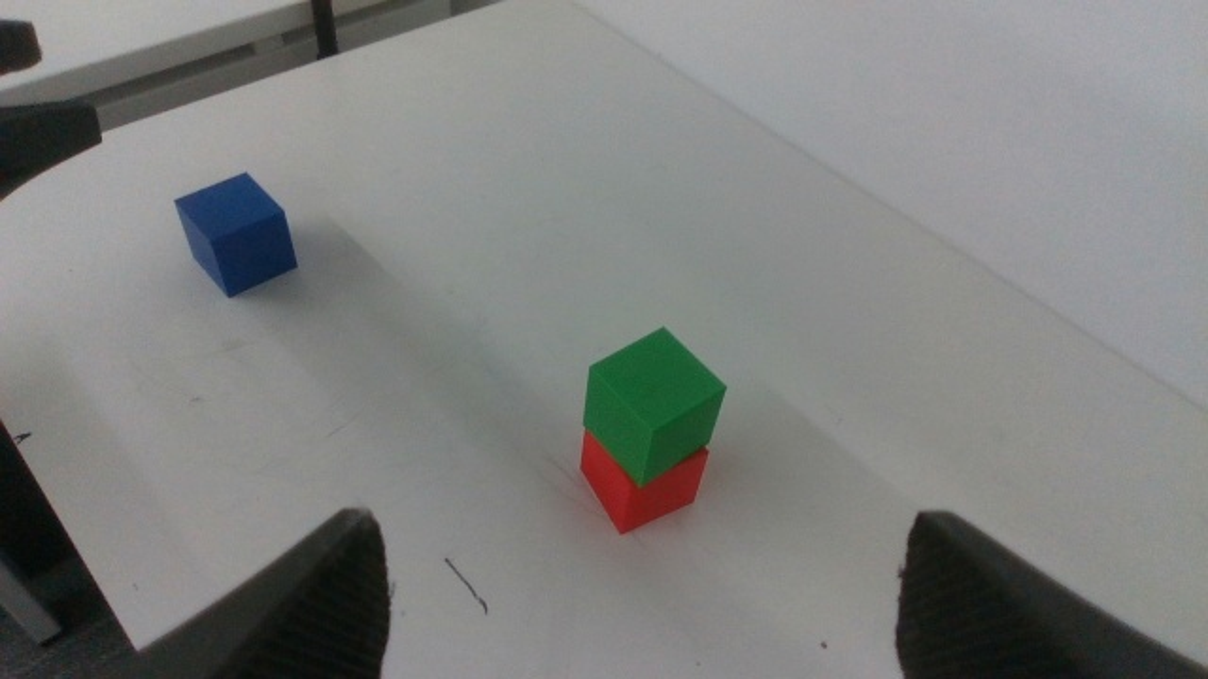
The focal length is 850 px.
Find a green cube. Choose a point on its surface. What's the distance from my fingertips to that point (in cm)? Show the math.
Where the fingertips would meet: at (644, 573), depth ≈ 11.9 cm
Green cube: at (655, 393), depth ≈ 41.8 cm
Forward = object depth - fingertip depth = 41.8 - 11.9 = 29.9 cm
Right of the fingertips ≈ 2.4 cm
Down from the fingertips ≈ -0.8 cm
Distance = √(forward² + right² + down²) = √(29.9² + 2.4² + (-0.8)²) = 30.0 cm
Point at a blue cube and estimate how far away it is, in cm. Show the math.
Location: (236, 229)
Edge pixels: (217, 183), (258, 284)
Apparent size = √((258 - 217)² + (284 - 183)²) = 109 px
Physical size ≈ 7.0 cm
Depth = focal length × physical size / apparent size = 850 × 7.0 / 109 = 54.6 cm
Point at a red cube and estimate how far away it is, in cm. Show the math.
Location: (635, 506)
Edge pixels: (587, 479), (695, 495)
Apparent size = √((695 - 587)² + (495 - 479)²) = 109 px
Physical size ≈ 6.2 cm
Depth = focal length × physical size / apparent size = 850 × 6.2 / 109 = 48.3 cm
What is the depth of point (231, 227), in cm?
53.8
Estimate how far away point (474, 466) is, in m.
0.494
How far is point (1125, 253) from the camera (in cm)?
58.2
